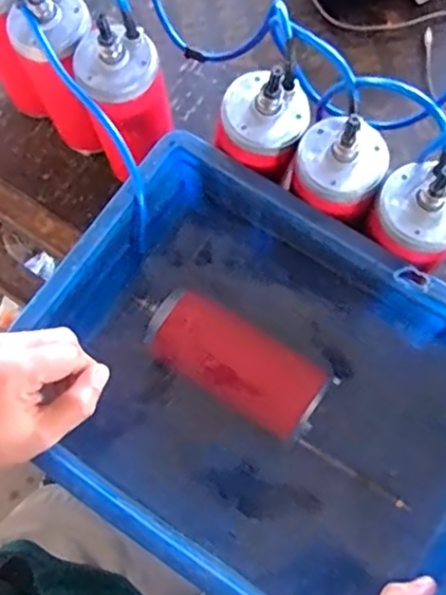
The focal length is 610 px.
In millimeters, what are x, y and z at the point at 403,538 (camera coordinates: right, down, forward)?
(146, 195, 487)

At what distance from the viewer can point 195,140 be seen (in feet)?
1.765

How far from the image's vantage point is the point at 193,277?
562mm

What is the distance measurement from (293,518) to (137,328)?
214 mm

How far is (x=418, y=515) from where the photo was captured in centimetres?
51.9

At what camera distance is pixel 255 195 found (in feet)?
1.774

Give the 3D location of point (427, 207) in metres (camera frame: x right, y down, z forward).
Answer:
(0.159, -0.069, 0.479)

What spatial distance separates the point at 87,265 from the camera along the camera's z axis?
519 millimetres

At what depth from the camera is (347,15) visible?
0.776 meters

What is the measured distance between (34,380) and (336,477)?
267mm

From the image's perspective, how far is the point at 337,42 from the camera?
0.741m

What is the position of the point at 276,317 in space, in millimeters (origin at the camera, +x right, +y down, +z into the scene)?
(50, 19, 571)

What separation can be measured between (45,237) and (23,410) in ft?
1.009

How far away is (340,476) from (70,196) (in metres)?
0.421

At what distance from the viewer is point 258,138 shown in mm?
506

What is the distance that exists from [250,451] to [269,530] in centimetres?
6.9

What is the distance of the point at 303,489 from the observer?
52.2cm

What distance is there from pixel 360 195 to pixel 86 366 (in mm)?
251
